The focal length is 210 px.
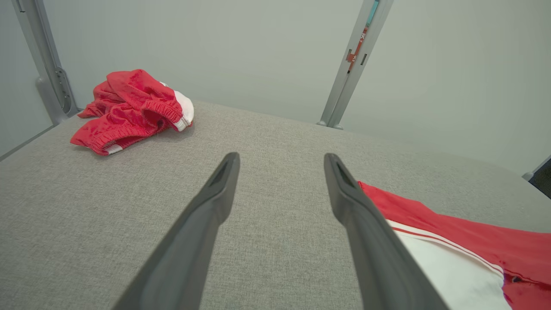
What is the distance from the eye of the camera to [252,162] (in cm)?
31.8

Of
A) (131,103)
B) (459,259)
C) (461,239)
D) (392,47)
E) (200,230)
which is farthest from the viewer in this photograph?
(392,47)

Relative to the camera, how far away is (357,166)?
364 mm

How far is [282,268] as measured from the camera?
208 millimetres

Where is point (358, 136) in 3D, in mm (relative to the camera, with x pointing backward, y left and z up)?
(-478, -192, 26)

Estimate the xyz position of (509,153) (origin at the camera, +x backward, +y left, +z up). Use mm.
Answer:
(-833, -989, -25)

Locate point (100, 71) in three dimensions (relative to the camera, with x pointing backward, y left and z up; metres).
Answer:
(-0.725, 0.623, 0.274)

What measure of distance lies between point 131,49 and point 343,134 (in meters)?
0.73

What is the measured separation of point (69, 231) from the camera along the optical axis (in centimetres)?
19.4

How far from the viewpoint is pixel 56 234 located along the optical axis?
18.9 centimetres

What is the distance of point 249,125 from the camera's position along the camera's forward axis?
16.11 inches

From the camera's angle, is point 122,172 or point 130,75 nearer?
point 122,172

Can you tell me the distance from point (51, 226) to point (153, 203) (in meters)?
0.09

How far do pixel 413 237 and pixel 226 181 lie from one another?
26.9cm

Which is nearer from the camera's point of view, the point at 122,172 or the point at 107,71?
the point at 122,172

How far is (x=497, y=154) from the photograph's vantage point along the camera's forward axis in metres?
0.84

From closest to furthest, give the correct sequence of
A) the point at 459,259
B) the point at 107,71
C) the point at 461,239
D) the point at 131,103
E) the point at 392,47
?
the point at 459,259 → the point at 461,239 → the point at 131,103 → the point at 392,47 → the point at 107,71

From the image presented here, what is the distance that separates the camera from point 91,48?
0.68m

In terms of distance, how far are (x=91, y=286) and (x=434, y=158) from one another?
61.3cm

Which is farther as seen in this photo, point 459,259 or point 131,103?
point 131,103

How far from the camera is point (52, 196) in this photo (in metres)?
0.22

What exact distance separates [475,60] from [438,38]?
0.16 meters

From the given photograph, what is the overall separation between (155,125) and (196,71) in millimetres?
470
